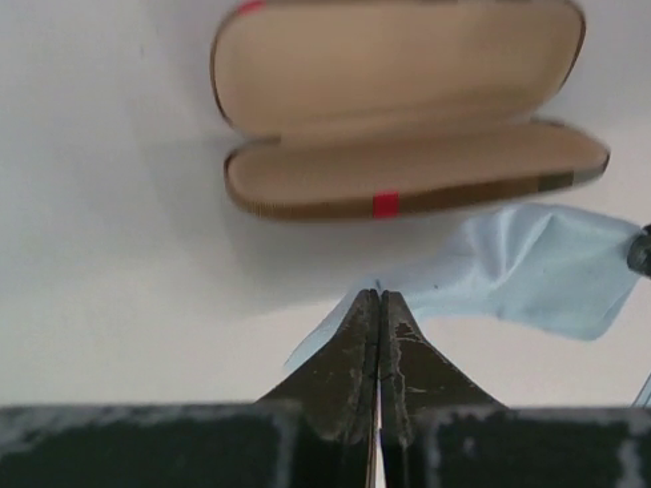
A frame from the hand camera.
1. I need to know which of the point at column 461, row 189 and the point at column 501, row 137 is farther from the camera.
The point at column 501, row 137
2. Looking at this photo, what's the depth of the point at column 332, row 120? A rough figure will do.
Roughly 247 mm
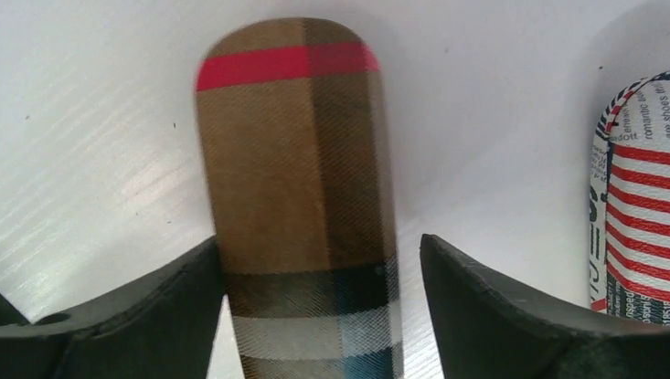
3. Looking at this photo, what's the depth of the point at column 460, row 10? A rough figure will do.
Roughly 144 mm
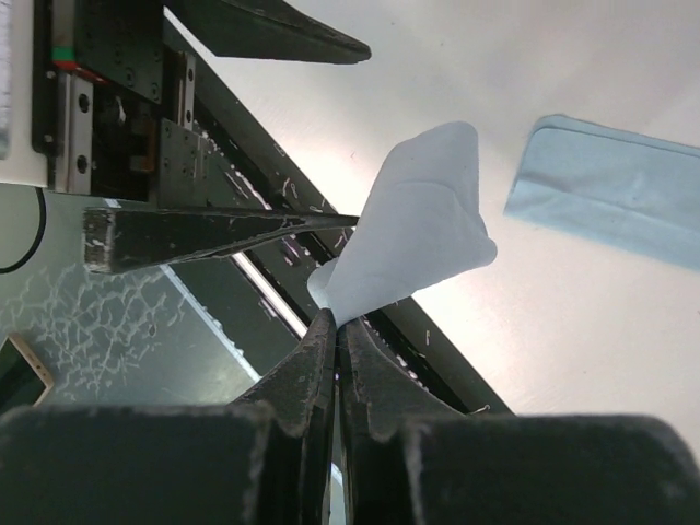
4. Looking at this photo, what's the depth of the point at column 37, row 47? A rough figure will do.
Roughly 140 mm
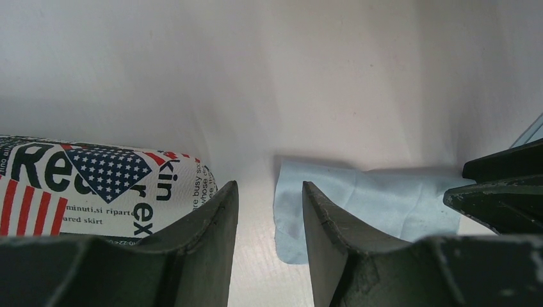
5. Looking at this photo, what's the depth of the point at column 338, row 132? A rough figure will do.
Roughly 185 mm
